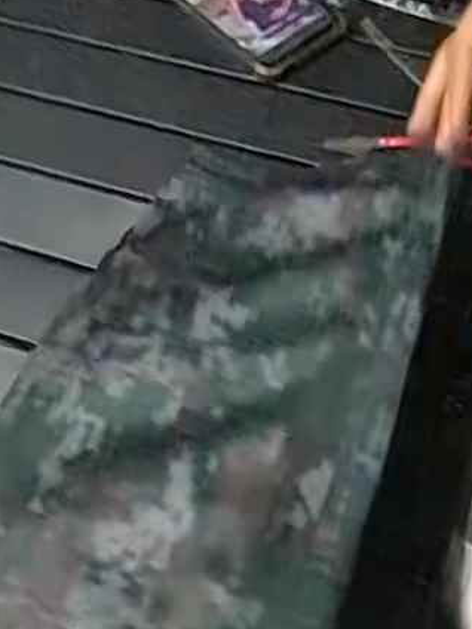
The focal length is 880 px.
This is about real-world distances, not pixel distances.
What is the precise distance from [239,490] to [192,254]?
5.83 inches

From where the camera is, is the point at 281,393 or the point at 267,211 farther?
the point at 267,211

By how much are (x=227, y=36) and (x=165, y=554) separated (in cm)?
38.3

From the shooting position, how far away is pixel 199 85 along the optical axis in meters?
0.622

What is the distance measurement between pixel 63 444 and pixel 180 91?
290mm

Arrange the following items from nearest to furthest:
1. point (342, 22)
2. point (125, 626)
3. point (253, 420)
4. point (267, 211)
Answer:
1. point (125, 626)
2. point (253, 420)
3. point (267, 211)
4. point (342, 22)

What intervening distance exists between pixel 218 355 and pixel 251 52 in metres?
0.273

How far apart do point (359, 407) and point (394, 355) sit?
0.092ft

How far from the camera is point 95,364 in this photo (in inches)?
17.85

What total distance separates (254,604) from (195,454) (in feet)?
0.261

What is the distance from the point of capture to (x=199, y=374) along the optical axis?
0.434 m

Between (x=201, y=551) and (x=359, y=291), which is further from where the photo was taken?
(x=359, y=291)

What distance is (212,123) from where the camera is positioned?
602 millimetres

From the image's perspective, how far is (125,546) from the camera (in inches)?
15.43

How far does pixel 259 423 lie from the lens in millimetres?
410

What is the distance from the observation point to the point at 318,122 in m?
0.589

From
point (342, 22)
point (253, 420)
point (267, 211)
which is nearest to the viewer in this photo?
point (253, 420)

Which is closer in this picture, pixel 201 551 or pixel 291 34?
pixel 201 551

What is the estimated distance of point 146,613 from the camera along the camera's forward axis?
0.374m

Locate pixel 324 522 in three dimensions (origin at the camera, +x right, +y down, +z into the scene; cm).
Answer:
(3.7, 8.5, 36.9)

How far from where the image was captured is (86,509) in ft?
1.331

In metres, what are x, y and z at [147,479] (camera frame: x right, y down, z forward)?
(-0.039, 0.074, 0.406)

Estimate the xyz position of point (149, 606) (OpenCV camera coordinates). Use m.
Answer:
(-0.035, 0.120, 0.376)
